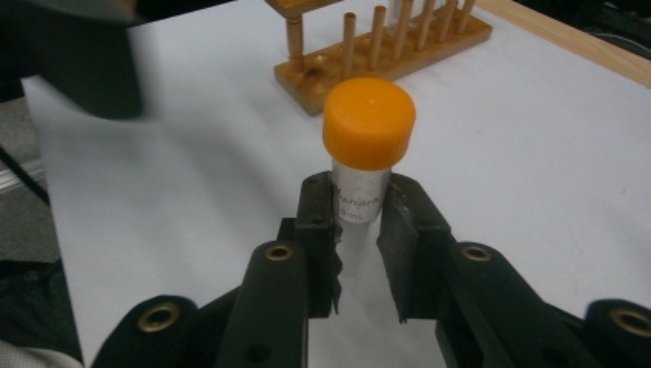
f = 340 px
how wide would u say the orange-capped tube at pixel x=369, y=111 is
1.5 cm
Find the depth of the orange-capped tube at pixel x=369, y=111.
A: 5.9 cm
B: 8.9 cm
A
